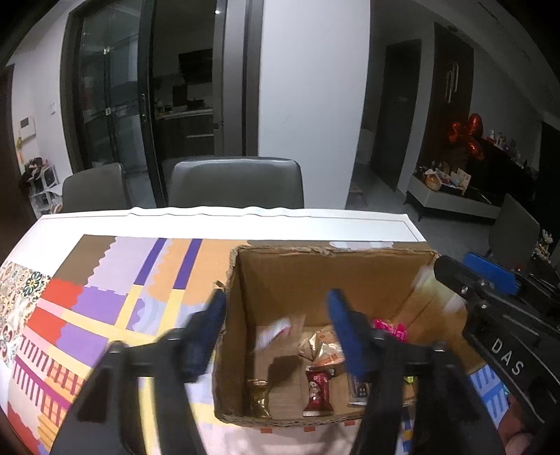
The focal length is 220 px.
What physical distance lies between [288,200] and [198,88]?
3241mm

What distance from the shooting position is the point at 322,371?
216 millimetres

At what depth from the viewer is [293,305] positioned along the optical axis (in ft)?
0.81

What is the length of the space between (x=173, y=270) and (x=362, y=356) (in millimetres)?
370

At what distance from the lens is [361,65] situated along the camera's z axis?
0.84 metres

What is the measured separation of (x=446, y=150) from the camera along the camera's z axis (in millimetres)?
1731

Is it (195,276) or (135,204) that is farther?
(135,204)

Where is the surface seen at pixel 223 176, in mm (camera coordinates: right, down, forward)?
(-145, -165, 548)

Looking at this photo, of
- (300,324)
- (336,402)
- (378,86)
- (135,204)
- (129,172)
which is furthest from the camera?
(378,86)

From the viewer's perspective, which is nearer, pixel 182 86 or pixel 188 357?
pixel 188 357

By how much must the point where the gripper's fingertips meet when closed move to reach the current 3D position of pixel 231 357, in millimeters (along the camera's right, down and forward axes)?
(-35, 57, 14)

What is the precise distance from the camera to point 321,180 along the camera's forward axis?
129.7cm

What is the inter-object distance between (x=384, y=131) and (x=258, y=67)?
98.29 inches

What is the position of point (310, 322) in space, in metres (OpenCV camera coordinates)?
(0.045, 0.115, 0.275)

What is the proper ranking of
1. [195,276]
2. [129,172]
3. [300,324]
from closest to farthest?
1. [300,324]
2. [195,276]
3. [129,172]

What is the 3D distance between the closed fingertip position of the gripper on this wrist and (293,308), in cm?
13.4

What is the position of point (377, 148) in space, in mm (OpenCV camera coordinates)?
(1538, -1374, 2866)

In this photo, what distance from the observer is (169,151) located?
9.424 feet

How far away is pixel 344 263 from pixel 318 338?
0.10 m

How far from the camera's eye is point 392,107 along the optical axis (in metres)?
2.27

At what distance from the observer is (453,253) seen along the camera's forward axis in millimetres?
1551

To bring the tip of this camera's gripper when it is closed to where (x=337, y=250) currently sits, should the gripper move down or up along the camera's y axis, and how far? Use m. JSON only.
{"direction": "up", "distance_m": 0.023}

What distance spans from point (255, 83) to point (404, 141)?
2.11 meters

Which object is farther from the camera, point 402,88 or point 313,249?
point 402,88

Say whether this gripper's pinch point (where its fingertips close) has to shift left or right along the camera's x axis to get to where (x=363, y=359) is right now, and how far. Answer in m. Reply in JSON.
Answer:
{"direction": "right", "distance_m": 0.032}

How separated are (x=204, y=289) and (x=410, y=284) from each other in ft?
1.01

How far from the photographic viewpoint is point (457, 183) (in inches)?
67.46
